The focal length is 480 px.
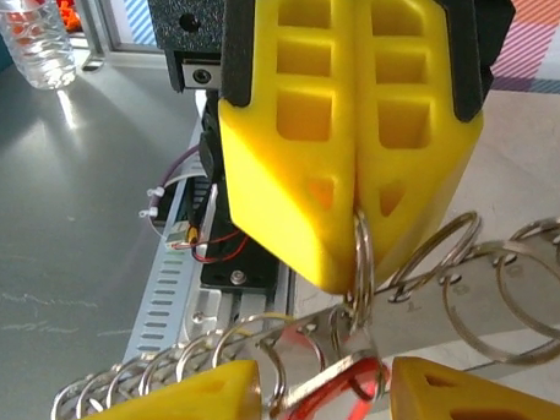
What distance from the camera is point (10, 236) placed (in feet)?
1.60

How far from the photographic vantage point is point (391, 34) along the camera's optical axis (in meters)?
0.10

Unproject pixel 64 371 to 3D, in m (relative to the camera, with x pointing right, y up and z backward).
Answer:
(-0.171, -0.129, -0.398)

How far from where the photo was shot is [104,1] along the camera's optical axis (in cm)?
67.3

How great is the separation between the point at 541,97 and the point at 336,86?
68.3 centimetres

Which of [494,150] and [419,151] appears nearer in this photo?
[419,151]

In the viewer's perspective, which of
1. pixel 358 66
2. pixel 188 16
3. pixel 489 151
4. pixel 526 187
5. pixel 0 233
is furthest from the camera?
pixel 489 151

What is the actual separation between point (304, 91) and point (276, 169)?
0.053 feet

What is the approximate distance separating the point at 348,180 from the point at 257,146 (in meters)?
0.02

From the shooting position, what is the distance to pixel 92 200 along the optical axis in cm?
52.1

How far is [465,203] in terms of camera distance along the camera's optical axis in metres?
0.52

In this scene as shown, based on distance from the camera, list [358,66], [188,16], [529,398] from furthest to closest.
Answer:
[188,16]
[358,66]
[529,398]

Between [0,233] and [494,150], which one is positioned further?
[494,150]

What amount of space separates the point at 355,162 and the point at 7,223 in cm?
50.3

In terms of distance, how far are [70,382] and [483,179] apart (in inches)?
18.12

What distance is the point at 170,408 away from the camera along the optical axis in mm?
74

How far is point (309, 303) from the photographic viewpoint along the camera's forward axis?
436mm

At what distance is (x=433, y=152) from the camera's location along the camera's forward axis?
0.09 m

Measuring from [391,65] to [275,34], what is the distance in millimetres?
23

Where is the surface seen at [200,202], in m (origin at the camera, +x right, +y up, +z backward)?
(-0.084, 0.008, -0.522)

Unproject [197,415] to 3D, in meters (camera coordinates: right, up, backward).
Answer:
(-0.012, -0.030, -0.072)

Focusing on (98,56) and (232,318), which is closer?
(232,318)

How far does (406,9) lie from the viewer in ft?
0.31
